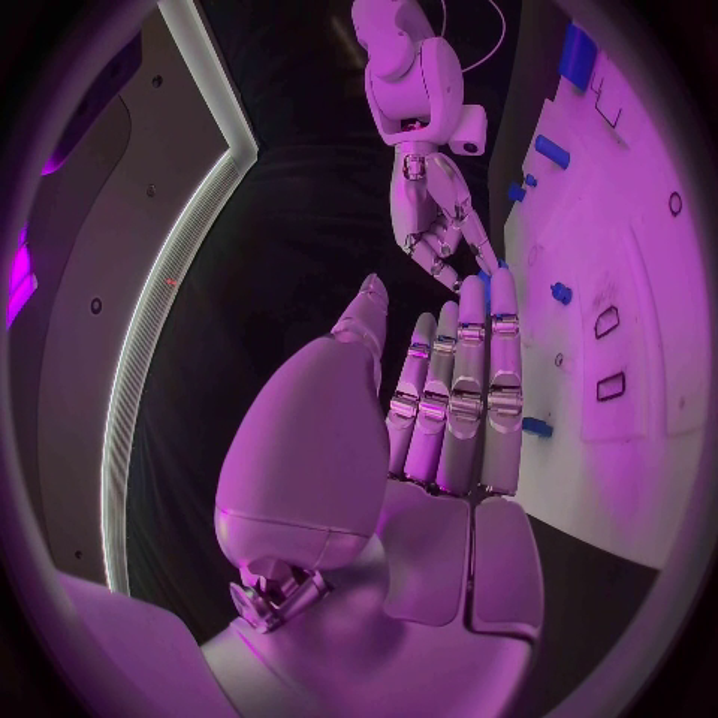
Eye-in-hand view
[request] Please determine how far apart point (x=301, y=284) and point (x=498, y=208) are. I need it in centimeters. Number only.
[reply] 63.9
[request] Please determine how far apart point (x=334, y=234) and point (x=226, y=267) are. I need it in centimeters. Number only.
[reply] 54.3
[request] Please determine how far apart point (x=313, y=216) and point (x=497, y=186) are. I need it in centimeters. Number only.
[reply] 68.8
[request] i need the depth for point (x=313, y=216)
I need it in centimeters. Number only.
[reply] 76.5
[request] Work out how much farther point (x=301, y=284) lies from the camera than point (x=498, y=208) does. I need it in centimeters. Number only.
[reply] 34.6
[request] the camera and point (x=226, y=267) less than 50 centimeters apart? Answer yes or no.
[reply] no
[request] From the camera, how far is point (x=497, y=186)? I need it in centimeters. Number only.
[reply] 37.1
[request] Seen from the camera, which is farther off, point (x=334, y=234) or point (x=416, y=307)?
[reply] point (x=334, y=234)
